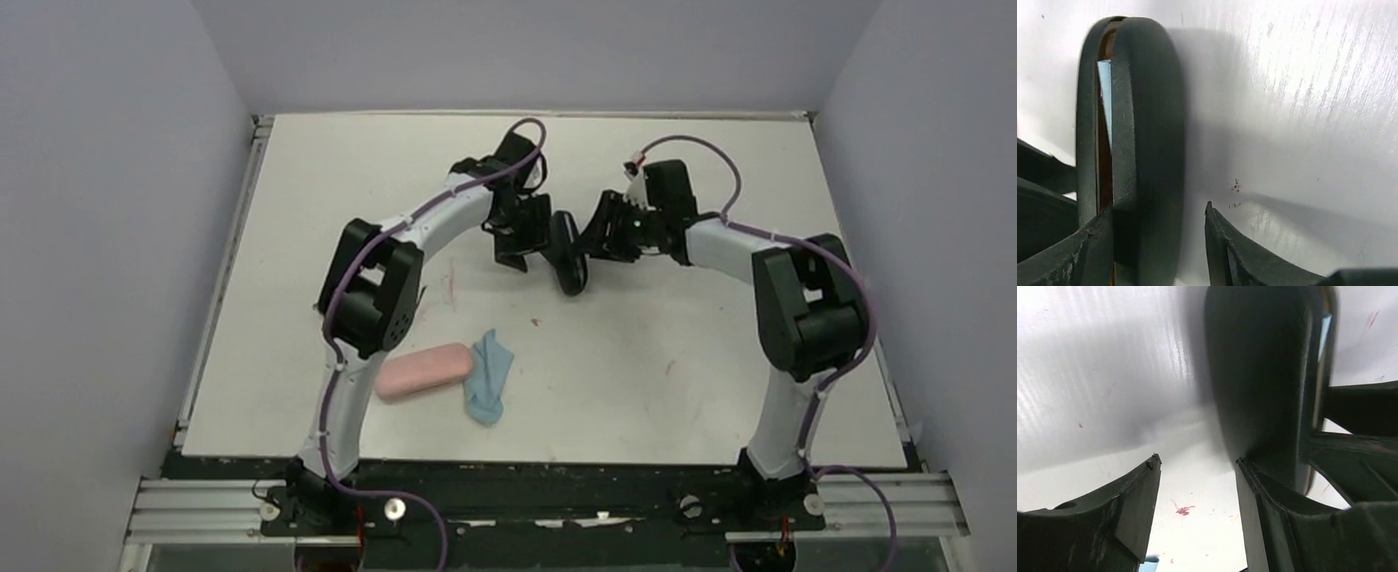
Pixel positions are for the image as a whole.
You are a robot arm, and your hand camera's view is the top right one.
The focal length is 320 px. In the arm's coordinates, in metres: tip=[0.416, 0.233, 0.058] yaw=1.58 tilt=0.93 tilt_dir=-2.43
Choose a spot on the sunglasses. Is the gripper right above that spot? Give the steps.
Sunglasses: at (1106, 170)
Where the gripper would land: (1160, 214)
Gap right in the picture ≈ -0.017 m
Gap up in the picture ≈ 0.021 m
Picture right, in the arm's axes = (cos(yaw), sin(yaw)) = (cos(1.58), sin(1.58)) = (-0.009, 1.000)
Picture up, in the arm's axes = (-sin(yaw), cos(yaw)) = (-1.000, -0.009)
Move = gap right * picture right + gap up * picture up = -0.017 * (-0.009, 1.000) + 0.021 * (-1.000, -0.009) = (-0.021, -0.017) m
Goal = tip + move = (0.416, 0.233) + (-0.021, -0.017) = (0.395, 0.216) m
Length of the move = sqrt((-0.021)^2 + (-0.017)^2) = 0.027 m
Lined up (within 0.02 m)? 0.027 >= 0.02, so no
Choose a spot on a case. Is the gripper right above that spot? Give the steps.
Case: at (1146, 138)
Where the gripper would land: (1160, 214)
Gap right in the picture ≈ 0.000 m
Gap up in the picture ≈ 0.036 m
Picture right, in the arm's axes = (cos(yaw), sin(yaw)) = (cos(1.58), sin(1.58)) = (-0.009, 1.000)
Picture up, in the arm's axes = (-sin(yaw), cos(yaw)) = (-1.000, -0.009)
Move = gap right * picture right + gap up * picture up = 0.000 * (-0.009, 1.000) + 0.036 * (-1.000, -0.009) = (-0.036, 0.000) m
Goal = tip + move = (0.416, 0.233) + (-0.036, 0.000) = (0.380, 0.233) m
Length of the move = sqrt((-0.036)^2 + 0.000^2) = 0.036 m
Lined up (within 0.02 m)? 0.036 >= 0.02, so no
